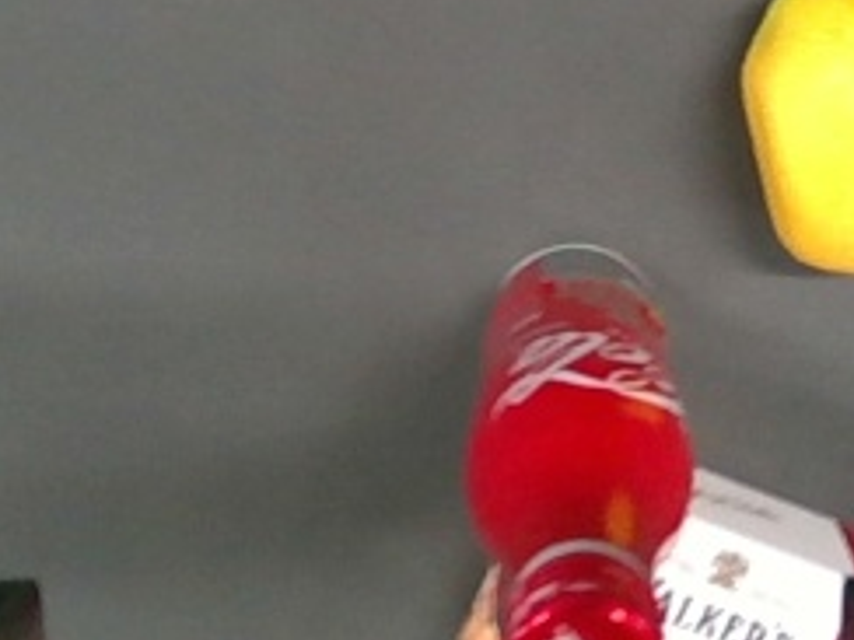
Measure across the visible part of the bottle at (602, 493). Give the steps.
Real size ≈ 4.8 cm
Opposite edges: (467, 493), (691, 493)
Size in the image = 691 - 467 = 224 px
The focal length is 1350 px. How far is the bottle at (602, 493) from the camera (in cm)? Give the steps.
Distance = focal length * real size / size in the image = 1350 * 4.8 / 224 = 28.9 cm
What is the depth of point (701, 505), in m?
0.393
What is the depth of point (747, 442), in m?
0.415
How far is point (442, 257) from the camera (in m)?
0.405
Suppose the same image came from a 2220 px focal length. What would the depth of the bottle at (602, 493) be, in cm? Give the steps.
Distance = focal length * real size / size in the image = 2220 * 4.8 / 224 = 47.6 cm
